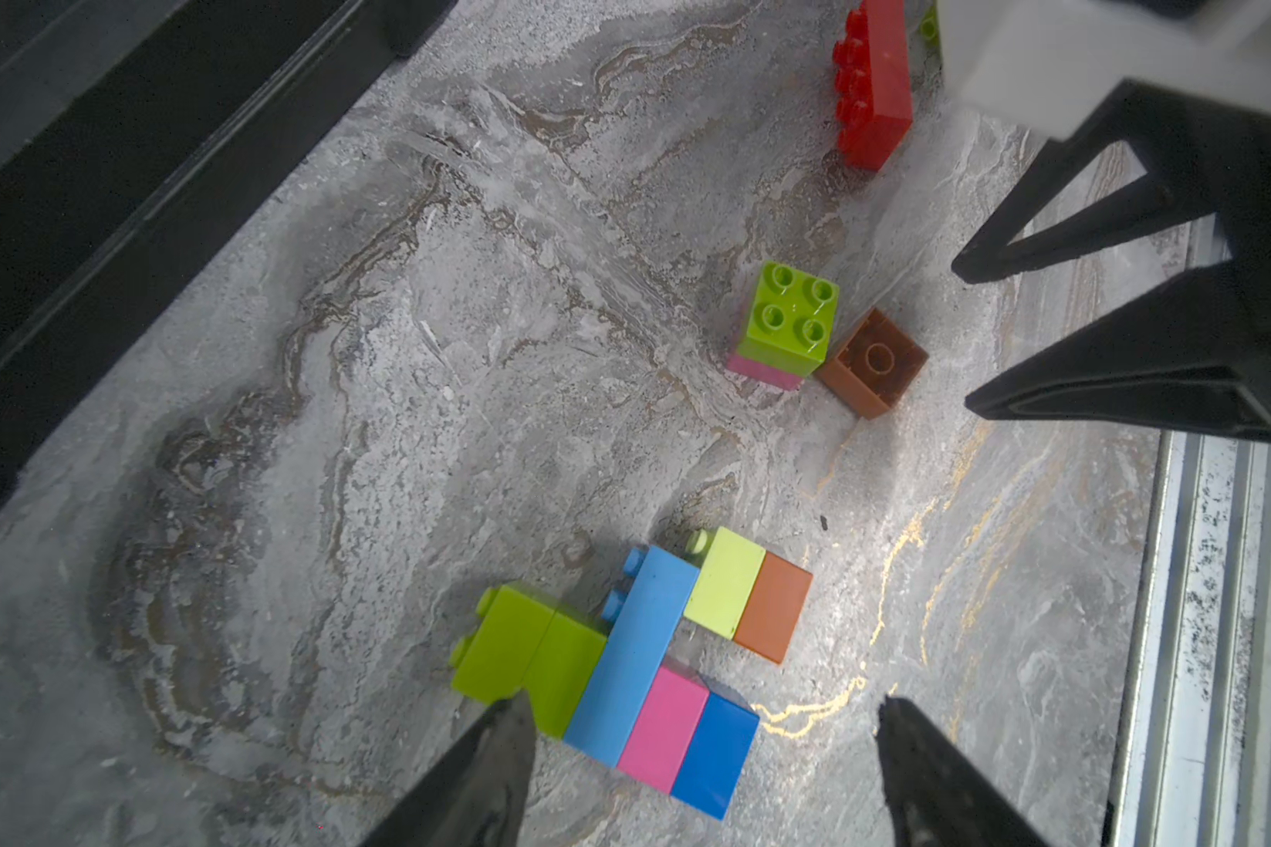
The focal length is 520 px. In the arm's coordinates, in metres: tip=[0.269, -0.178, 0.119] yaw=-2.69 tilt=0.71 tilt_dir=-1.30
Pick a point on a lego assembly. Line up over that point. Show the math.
Lego assembly: at (642, 666)
Where the gripper would land: (669, 657)
Gap right in the image ≈ -0.008 m
Gap up in the image ≈ -0.003 m
Image right, in the arm's axes = (cos(yaw), sin(yaw)) = (cos(-2.69), sin(-2.69)) = (-0.900, -0.436)
Image up, in the arm's axes = (-sin(yaw), cos(yaw)) = (0.436, -0.900)
Move = gap right · image right + gap up · image up = -0.008 · (-0.900, -0.436) + (-0.003) · (0.436, -0.900) = (0.006, 0.006) m
Target = tip + move = (0.269, -0.178) + (0.006, 0.006) = (0.275, -0.172) m
Length of the move = √(0.006² + 0.006²) = 0.008 m
Lined up before the move (within 0.02 m)? 0.008 < 0.02, so yes
